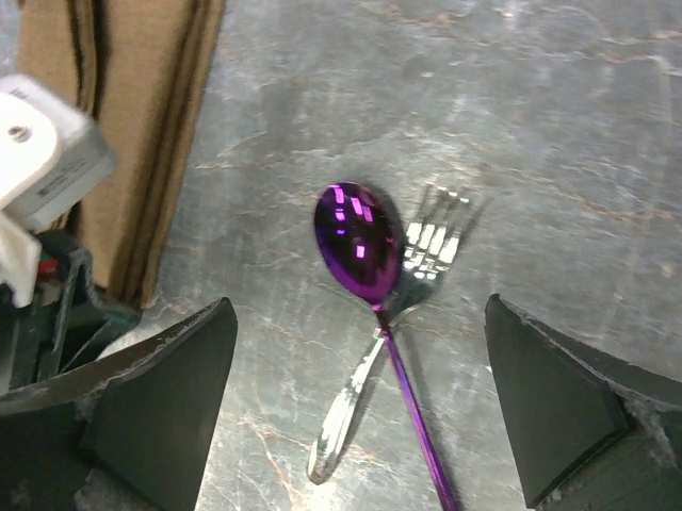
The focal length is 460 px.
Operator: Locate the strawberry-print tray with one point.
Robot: not in the image
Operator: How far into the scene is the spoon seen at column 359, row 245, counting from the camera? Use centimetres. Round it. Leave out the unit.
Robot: 19
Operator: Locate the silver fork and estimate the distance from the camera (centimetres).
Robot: column 434, row 243, 20 cm
